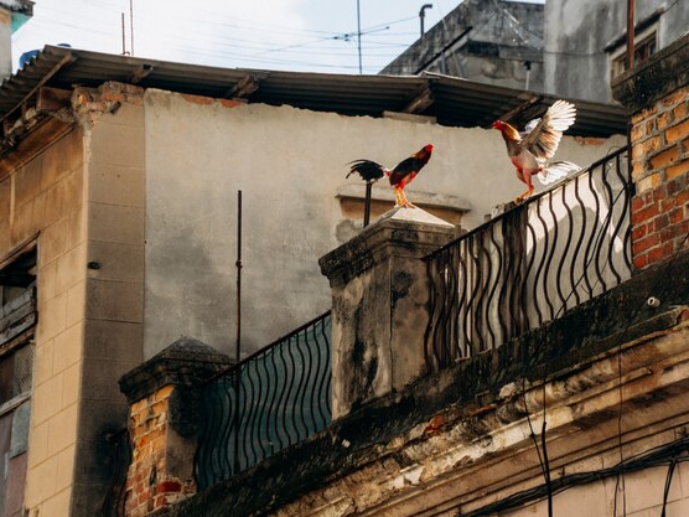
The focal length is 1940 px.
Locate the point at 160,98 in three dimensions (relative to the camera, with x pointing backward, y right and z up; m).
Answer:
(-15.90, -1.51, 1.31)

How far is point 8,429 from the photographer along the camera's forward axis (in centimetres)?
1637

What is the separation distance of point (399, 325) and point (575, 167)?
1566 millimetres

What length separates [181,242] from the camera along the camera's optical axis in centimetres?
1558

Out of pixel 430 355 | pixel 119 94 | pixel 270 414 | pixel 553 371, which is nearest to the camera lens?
pixel 553 371

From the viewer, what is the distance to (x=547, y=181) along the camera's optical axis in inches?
458

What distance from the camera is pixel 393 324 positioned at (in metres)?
11.1

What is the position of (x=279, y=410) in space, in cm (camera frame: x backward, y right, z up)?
(-1375, -46, -108)

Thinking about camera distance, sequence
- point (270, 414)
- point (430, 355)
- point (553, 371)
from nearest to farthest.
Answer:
1. point (553, 371)
2. point (430, 355)
3. point (270, 414)

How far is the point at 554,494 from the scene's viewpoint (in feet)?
31.4

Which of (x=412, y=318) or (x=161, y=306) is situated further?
(x=161, y=306)

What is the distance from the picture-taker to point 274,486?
11.7m

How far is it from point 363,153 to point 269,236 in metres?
1.27

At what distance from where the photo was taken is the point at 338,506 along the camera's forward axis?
1099 cm

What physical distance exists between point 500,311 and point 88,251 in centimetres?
560

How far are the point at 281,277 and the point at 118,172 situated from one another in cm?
158

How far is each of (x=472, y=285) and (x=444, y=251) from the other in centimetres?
38

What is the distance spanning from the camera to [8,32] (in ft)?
77.9

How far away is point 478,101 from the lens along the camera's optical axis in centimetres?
1685

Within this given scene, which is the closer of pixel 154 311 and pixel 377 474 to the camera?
pixel 377 474

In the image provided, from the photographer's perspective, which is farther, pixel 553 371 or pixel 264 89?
pixel 264 89

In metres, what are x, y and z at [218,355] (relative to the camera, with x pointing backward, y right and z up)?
(-13.66, -0.89, -0.68)

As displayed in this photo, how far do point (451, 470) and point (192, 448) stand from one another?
3.75 m
